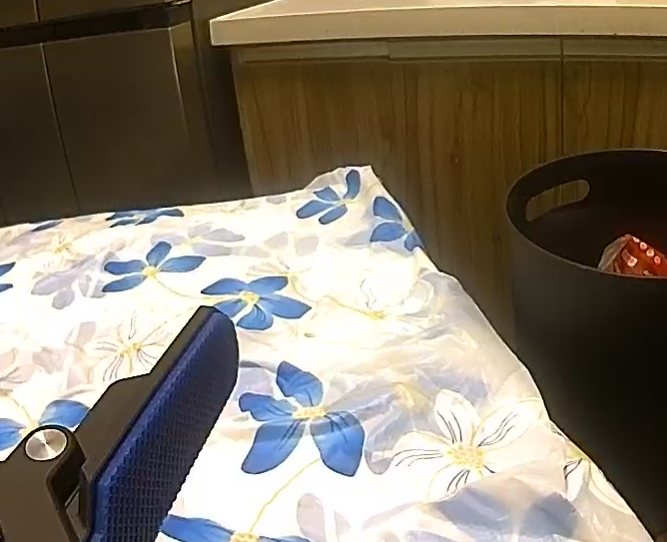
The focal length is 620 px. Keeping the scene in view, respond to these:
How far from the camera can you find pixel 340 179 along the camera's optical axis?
2.518ft

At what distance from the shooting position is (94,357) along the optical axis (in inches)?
18.44

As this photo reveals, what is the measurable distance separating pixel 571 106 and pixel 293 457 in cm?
79.6

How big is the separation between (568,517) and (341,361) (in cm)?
19.4

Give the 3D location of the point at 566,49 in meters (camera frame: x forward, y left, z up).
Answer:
(0.888, -0.367, 0.351)

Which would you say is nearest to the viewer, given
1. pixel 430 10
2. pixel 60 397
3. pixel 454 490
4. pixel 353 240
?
pixel 454 490

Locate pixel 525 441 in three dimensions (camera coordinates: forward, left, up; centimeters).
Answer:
(34.5, -10.8, -10.4)

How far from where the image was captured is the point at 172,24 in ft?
3.30

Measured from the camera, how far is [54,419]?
0.41 m

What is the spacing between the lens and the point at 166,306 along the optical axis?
1.709ft

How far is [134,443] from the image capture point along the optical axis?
0.278ft

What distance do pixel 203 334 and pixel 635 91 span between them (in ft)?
3.17

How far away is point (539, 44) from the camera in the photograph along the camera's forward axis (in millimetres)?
902

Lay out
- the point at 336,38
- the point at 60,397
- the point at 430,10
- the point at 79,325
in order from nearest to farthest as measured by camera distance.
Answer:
the point at 60,397 → the point at 79,325 → the point at 430,10 → the point at 336,38

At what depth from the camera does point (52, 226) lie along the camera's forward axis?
728mm

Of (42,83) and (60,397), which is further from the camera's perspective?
(42,83)

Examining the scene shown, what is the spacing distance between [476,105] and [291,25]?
360mm

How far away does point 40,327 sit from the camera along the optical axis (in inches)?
20.07

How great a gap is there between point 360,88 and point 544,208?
603 mm

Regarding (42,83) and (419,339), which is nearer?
(419,339)

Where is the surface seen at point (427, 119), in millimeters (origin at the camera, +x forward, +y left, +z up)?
(1041, -162, 263)

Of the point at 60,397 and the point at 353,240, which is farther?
the point at 353,240

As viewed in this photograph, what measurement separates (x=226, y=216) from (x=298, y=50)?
49.7 cm
